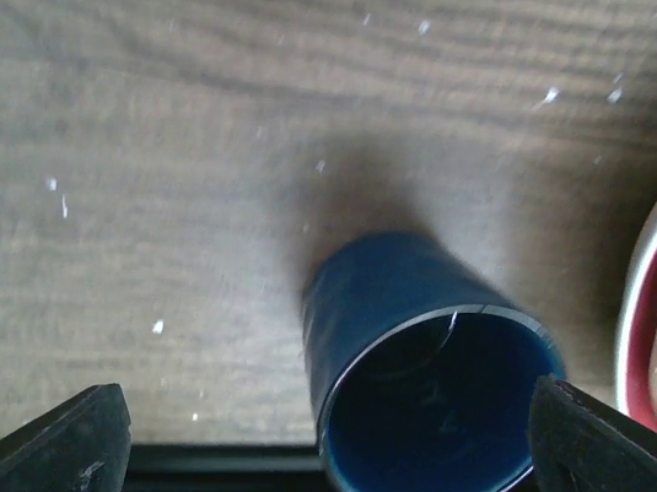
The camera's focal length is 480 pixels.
Prompt: Pixel <511, 465> is how far from the camera, in cm? Format: JSON
Response: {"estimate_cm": 18.1}

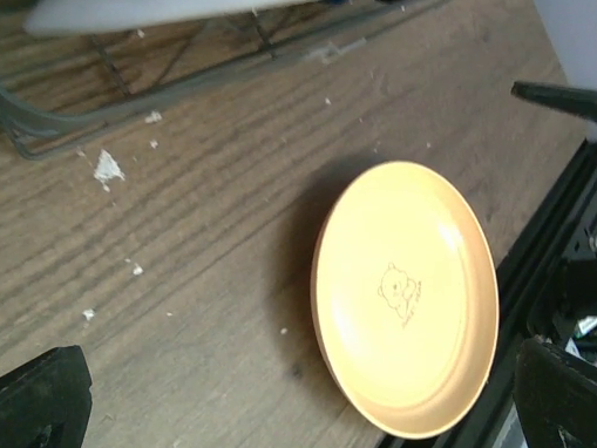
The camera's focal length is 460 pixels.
Prompt: Pixel <110, 222> is how far from the camera, in cm? Format: JSON
Response: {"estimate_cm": 24.7}

